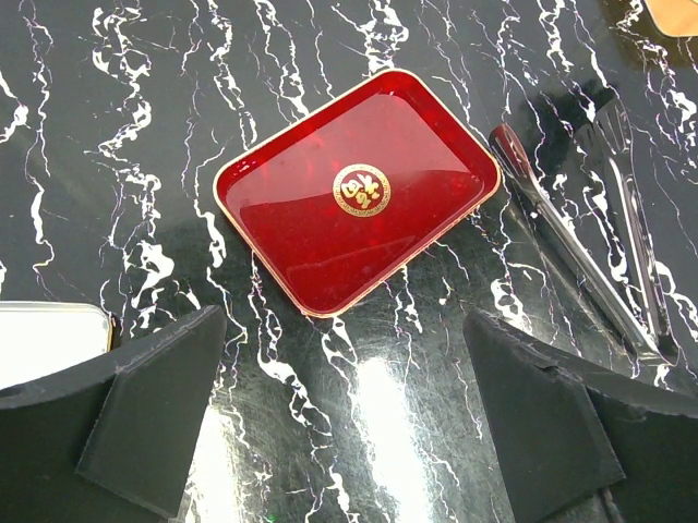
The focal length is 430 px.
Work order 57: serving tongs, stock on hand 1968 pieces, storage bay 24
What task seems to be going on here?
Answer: The gripper may be about to pick up or move something on the table, though nothing is being held yet.
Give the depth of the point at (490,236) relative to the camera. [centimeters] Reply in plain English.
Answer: 41.3cm, roughly.
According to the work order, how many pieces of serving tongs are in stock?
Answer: There are 1968 pieces in stock.
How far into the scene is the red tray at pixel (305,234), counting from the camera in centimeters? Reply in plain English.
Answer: Approximately 38.7cm.
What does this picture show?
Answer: It shows a glossy tray, a pair of metal tongs and the dark jaws of a gripper over a black marble-patterned surface.
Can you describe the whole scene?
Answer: A shiny red tray with a gold rim and a round gold emblem lies on a black surface with white marble-like veins. Metal tongs rest to its right, a white object with a metallic-looking rim is partly visible at the left edge, and part of a golden-orange object shows in the top right corner. Two dark gripper fingers reach in from the bottom corners.
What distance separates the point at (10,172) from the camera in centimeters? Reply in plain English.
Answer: Roughly 37.1cm from the viewpoint.
